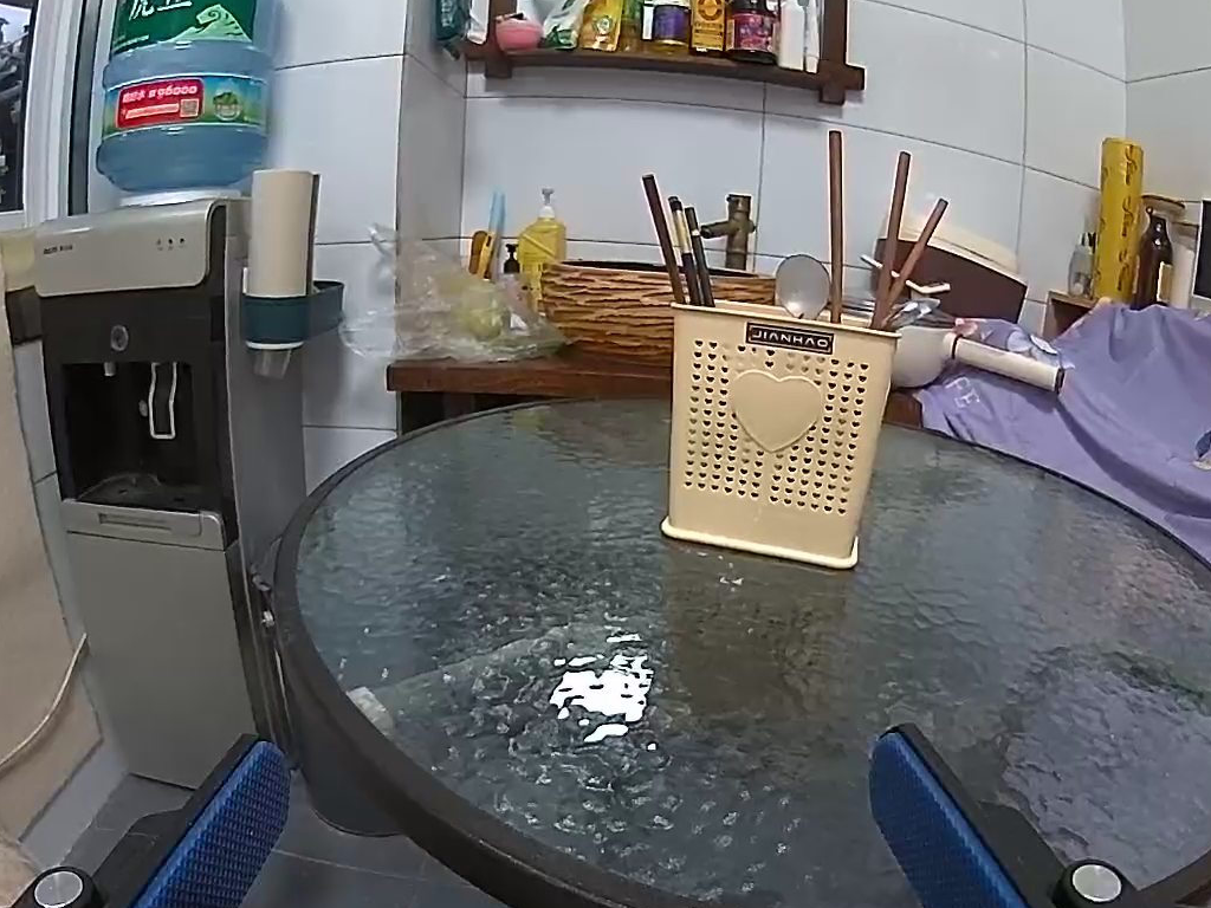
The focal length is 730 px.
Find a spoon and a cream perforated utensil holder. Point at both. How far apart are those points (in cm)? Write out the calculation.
Spoon: pixel (803, 284), depth ≈ 41.9 cm
Cream perforated utensil holder: pixel (779, 435), depth ≈ 43.3 cm
Offset across the image ≈ 9.6 cm
Depth offset = 43.3 - 41.9 = 1.4 cm
Distance = √(offset across the image² + depth offset²) = √(9.6² + 1.4²) = 9.7 cm
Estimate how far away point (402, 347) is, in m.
1.03
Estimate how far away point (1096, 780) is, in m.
0.26
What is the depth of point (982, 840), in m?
0.07
